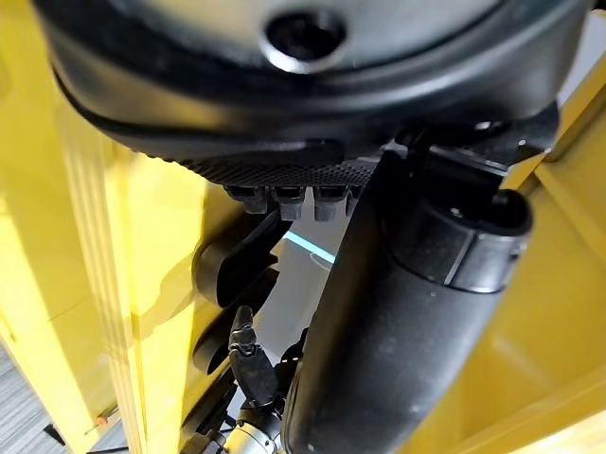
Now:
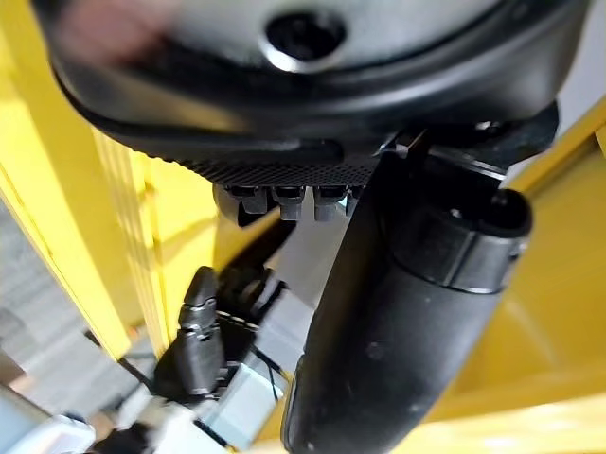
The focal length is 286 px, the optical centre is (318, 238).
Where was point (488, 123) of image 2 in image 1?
on the gripper
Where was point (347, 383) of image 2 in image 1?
on the gripper
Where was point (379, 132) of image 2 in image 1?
on the gripper
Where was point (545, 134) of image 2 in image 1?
on the gripper
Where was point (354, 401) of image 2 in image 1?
on the gripper
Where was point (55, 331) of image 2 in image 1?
[13, 428]
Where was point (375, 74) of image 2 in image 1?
on the gripper
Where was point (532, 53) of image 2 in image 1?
on the gripper
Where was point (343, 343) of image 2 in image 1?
on the gripper
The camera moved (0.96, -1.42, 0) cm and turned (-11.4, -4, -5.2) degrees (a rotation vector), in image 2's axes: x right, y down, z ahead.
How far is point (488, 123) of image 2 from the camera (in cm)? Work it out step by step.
Match in image 1: it moves with the camera, so can't triangulate
Depth by eye ≈ 4.9 cm
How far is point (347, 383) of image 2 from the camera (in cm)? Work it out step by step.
Match in image 1: it moves with the camera, so can't triangulate
Depth by eye ≈ 7.1 cm
